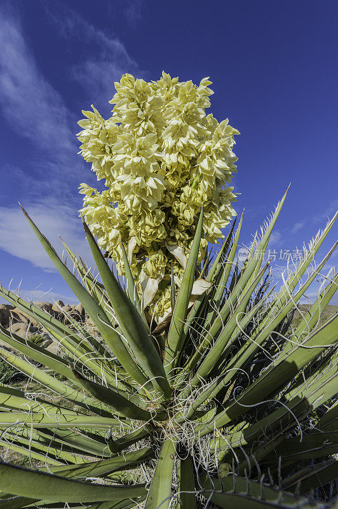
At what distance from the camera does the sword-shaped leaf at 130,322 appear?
57.0 cm.
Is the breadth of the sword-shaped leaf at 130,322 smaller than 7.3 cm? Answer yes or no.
Yes.
